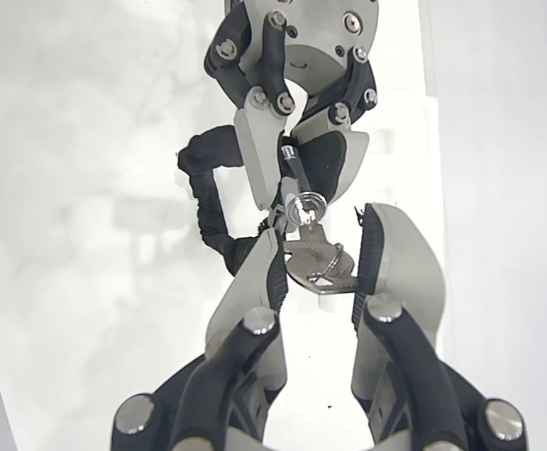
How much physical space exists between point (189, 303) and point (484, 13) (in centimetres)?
174.1

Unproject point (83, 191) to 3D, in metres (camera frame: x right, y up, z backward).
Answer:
(-0.199, 0.034, -0.389)

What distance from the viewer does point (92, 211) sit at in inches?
15.46

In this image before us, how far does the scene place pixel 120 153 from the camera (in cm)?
39.9

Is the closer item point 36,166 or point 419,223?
point 36,166

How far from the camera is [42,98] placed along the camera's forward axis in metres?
0.373

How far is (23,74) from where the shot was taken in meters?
0.367

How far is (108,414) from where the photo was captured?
0.402 metres

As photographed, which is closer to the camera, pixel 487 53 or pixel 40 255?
pixel 40 255

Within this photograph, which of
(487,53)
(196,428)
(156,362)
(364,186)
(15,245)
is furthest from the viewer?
(487,53)

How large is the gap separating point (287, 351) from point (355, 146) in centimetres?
37.8

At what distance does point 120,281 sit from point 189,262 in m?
0.075

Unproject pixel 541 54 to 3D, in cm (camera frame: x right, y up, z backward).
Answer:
(135.8, 89.0, -151.3)

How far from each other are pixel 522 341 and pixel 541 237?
0.557 m

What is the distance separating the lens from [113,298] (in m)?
0.402

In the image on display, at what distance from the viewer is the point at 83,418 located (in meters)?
0.393

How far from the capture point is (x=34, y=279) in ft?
1.237

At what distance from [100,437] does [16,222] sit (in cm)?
25.1

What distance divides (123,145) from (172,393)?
370 mm

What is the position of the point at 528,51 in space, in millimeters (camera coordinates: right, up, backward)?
(1244, 873, -1476)

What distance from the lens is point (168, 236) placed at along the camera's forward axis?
0.418 metres

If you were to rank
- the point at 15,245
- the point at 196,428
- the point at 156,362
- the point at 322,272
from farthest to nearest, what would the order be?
the point at 156,362 → the point at 15,245 → the point at 322,272 → the point at 196,428

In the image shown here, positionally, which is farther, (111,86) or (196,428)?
(111,86)
